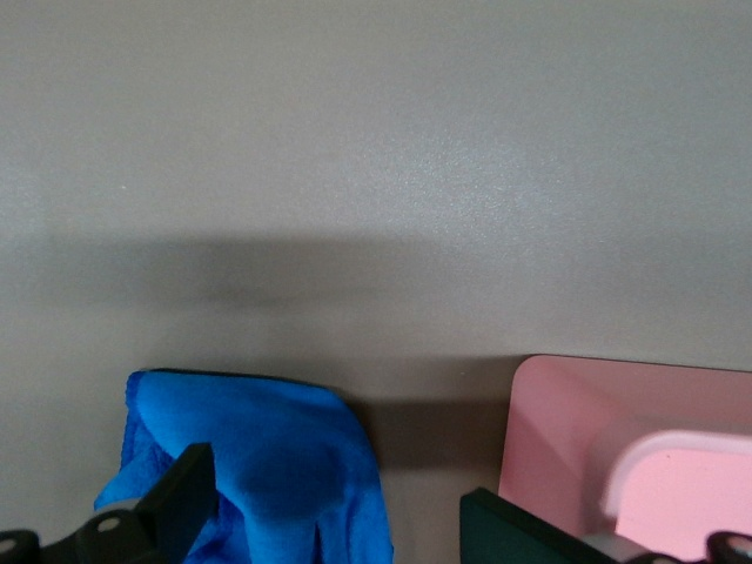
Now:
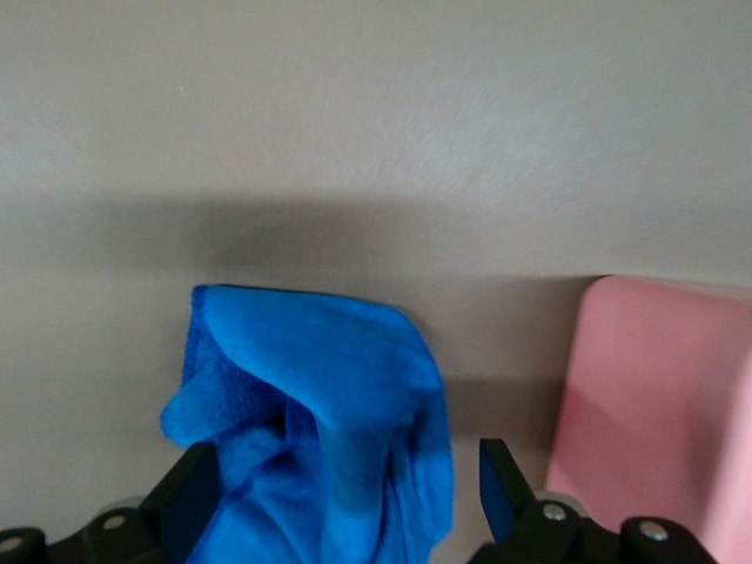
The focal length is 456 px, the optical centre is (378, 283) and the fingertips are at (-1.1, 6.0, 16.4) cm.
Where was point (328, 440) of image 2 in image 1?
[252, 530]
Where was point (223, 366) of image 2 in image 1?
[158, 452]
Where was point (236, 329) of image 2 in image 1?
[167, 419]
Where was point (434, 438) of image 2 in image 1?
[369, 522]
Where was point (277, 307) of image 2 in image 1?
[209, 394]
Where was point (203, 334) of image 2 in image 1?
[138, 421]
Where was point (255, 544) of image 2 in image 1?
out of view
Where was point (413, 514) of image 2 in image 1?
out of view
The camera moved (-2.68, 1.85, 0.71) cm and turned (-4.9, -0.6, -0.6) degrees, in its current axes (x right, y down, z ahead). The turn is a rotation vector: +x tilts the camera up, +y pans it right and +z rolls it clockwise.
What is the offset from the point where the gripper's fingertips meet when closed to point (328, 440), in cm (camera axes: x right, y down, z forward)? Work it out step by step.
Same point in image 1: (252, 530)
Lens distortion: small
Corrected for the turn = (252, 530) rotated by (4.9, 0.6, 0.6) degrees = (260, 480)
Shift in x = 260 - 328 = -68 px
Pixels from centre = 260 - 378 = -118 px
Depth = (focal length * move right - pixels from centre * move ahead) / shift = (456 * (-2.68) - (-118) * 0.71) / (-68) = (-1222.08 - (-83.78)) / (-68) = -1138.3 / (-68) = 16.7 cm
Right of the camera = (x - centre x) * depth / focal length = (328 - 378) * 16.7 / 456 = -1.8 cm
Down from the camera = (y - centre y) * depth / focal length = (440 - 283) * 16.7 / 456 = 5.7 cm
From the fingertips = (right, down, depth) - fingertips = (-1.8, 5.7, 16.7) - (-1.1, 6.0, 16.4) = (-0.7, -0.3, 0.3) cm
Between the fingers? yes
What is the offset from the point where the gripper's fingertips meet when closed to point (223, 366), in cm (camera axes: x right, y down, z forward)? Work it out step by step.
Same point in image 1: (158, 452)
Lens distortion: small
Corrected for the turn = (158, 452) rotated by (4.9, 0.6, 0.6) degrees = (168, 406)
Shift in x = 168 - 223 = -55 px
Pixels from centre = 168 - 378 = -210 px
Depth = (focal length * move right - pixels from centre * move ahead) / shift = (456 * (-2.68) - (-210) * 0.71) / (-55) = (-1222.08 - (-149.1)) / (-55) = -1072.98 / (-55) = 19.5 cm
Right of the camera = (x - centre x) * depth / focal length = (223 - 378) * 19.5 / 456 = -6.6 cm
Down from the camera = (y - centre y) * depth / focal length = (366 - 283) * 19.5 / 456 = 3.5 cm
From the fingertips = (right, down, depth) - fingertips = (-6.6, 3.5, 19.5) - (-1.1, 6.0, 16.4) = (-5.5, -2.5, 3.1) cm
Between the fingers? no
